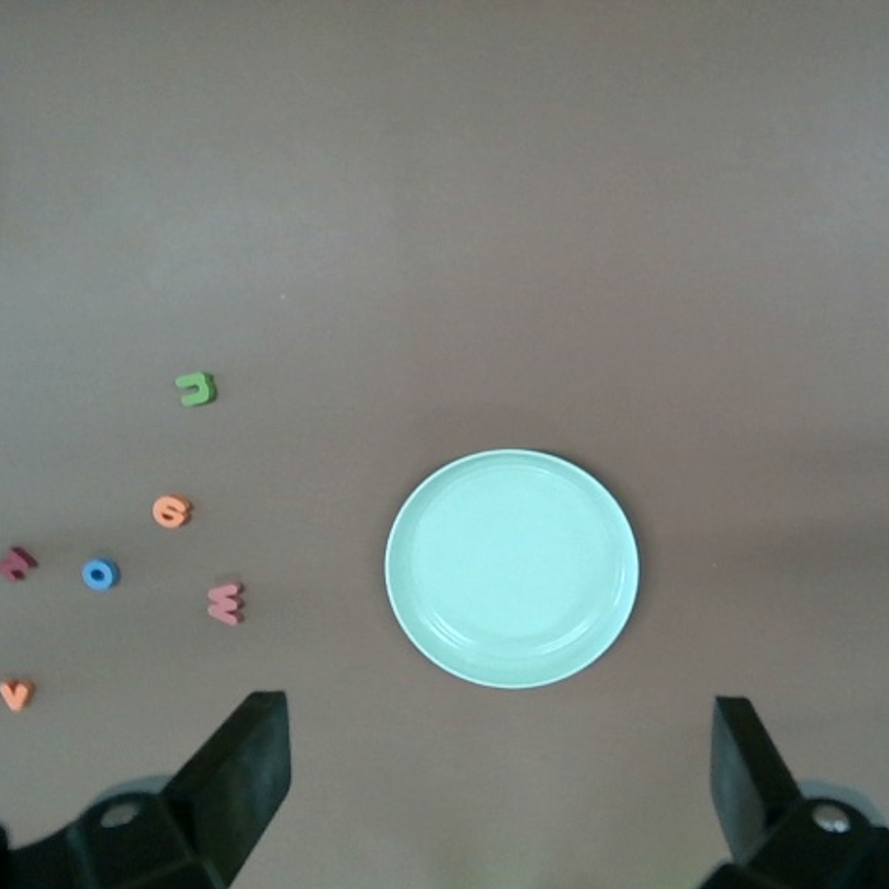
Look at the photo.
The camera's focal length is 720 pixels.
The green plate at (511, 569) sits 16.7 inches from the gripper's fingertips.
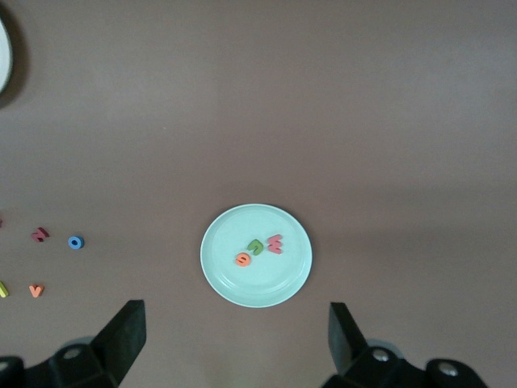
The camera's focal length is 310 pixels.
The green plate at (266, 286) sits 17.2 inches from the gripper's fingertips.
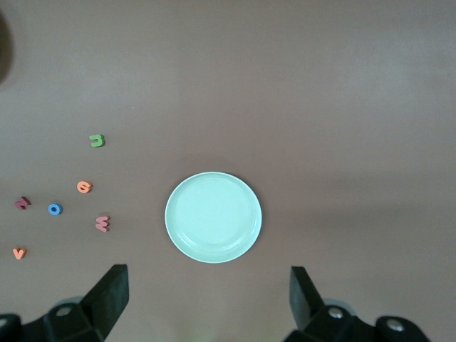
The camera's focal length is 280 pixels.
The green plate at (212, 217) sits 16.6 inches from the gripper's fingertips.
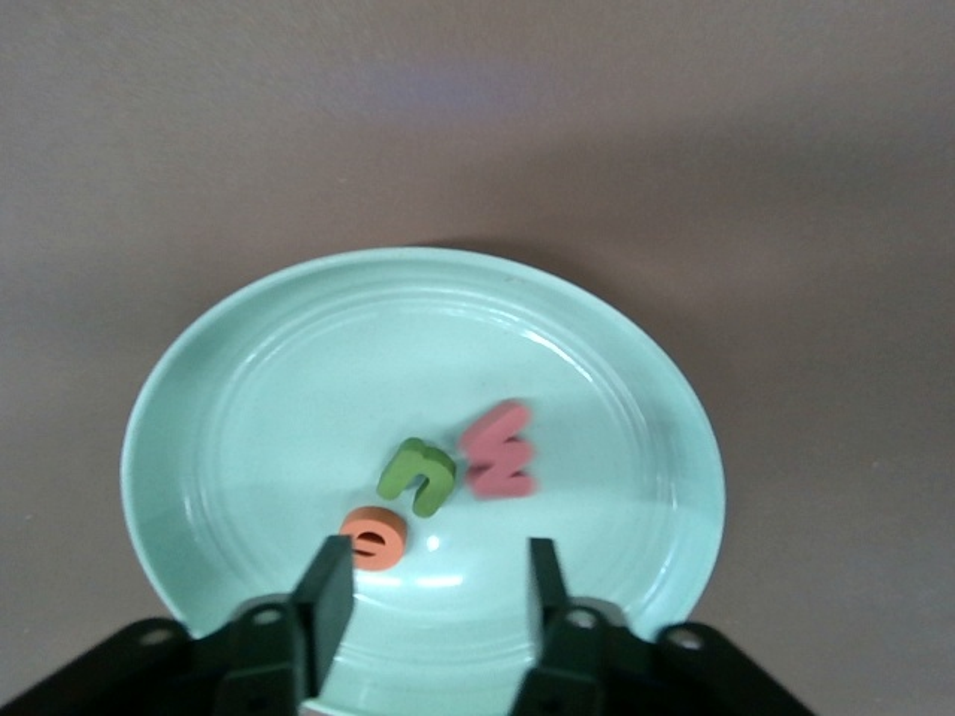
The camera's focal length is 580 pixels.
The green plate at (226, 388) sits 3.7 inches from the gripper's fingertips.
